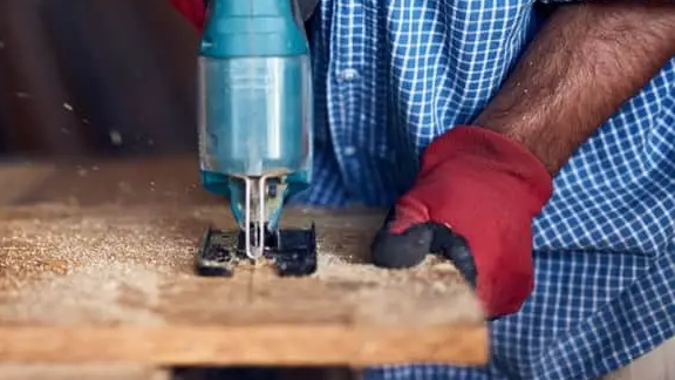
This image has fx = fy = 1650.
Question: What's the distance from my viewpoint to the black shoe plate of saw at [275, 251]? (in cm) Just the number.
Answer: 115.4

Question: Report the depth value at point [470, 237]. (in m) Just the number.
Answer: 1.124

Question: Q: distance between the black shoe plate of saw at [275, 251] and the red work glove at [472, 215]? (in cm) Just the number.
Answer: 13.8

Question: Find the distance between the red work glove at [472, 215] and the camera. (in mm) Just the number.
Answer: 1128

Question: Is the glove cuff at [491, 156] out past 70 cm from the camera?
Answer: Yes

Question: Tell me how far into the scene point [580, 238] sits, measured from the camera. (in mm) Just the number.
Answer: 1274

